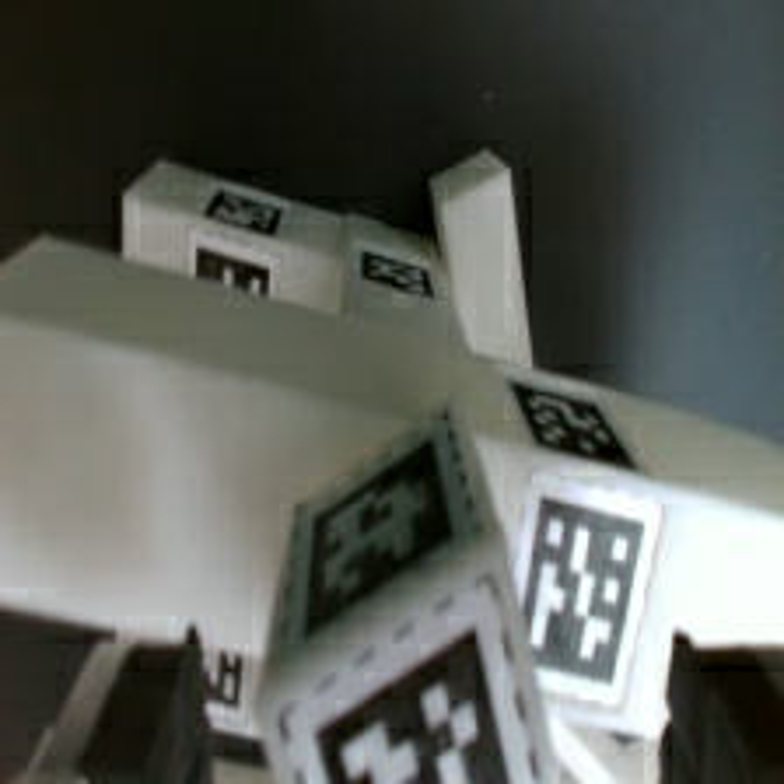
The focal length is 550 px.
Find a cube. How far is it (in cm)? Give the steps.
Position in the image: (397, 652)
Endpoints: (272, 646), (507, 591)
Apparent size = √((507 − 272)² + (646 − 591)²) = 241 px
Actual size ≈ 3.0 cm
Distance from the camera = focal length × actual size / apparent size = 550 × 3.0 / 241 = 6.8 cm
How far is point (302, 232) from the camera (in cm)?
17.2
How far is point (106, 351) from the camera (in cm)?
9.3
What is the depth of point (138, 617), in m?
0.101
